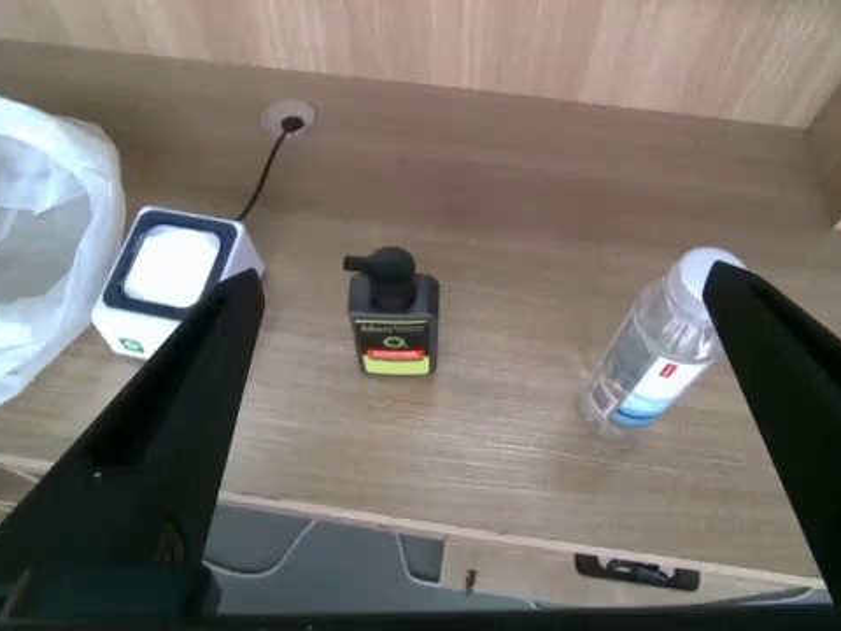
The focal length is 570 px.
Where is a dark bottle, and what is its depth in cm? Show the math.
Position in the image: (393, 295)
Edges: (349, 311), (437, 311)
Size in pixels = 437 − 349 = 88 px
Actual size ≈ 6.1 cm
Distance = focal length × actual size / size in pixels = 570 × 6.1 / 88 = 39.5 cm
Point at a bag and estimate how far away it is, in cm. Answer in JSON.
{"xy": [0, 186], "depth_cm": 55.9}
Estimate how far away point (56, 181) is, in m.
0.554
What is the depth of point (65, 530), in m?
0.068
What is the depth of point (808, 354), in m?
0.094
